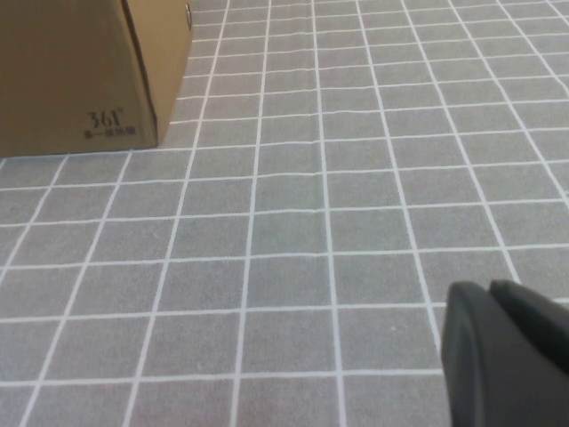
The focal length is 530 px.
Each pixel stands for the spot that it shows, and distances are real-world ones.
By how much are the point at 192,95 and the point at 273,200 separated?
16.4 cm

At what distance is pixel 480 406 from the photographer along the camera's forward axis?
0.064 m

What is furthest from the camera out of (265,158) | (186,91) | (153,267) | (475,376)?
(186,91)

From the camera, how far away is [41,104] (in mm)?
376

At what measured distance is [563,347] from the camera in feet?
0.282

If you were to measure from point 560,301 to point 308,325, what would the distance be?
129 mm

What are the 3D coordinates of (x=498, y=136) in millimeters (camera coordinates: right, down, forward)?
(158, -59, 386)

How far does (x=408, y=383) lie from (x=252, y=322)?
0.268 ft

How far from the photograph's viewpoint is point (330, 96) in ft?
1.462

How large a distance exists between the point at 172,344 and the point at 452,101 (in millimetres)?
291

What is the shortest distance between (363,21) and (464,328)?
0.514 metres

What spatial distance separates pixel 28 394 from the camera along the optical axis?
255 millimetres

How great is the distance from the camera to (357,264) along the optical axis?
30.2 centimetres

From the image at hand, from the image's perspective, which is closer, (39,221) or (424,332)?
(424,332)

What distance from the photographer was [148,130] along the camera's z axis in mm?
394

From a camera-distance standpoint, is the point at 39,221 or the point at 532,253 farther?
the point at 39,221

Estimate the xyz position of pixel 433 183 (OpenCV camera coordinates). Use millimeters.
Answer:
(102, -24, 351)

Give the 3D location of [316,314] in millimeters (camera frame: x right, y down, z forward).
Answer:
(21, 49, 277)

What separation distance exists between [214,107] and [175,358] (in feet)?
0.801

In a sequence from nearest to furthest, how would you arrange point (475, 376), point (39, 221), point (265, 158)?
point (475, 376) → point (39, 221) → point (265, 158)

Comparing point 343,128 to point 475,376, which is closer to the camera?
point 475,376

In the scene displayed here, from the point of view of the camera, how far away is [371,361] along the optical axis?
0.835 feet

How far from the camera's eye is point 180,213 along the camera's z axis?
13.63 inches
